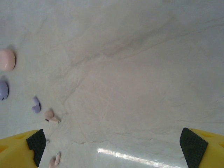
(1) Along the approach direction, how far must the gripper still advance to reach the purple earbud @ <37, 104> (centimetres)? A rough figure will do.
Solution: Looks like 15 centimetres.
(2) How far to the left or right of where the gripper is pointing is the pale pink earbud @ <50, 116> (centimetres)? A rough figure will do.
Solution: Probably 11 centimetres left.
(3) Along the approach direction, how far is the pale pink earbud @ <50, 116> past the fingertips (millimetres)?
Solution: I'd say 122 millimetres.
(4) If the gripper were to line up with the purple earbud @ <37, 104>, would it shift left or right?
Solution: Left, judging by the image.
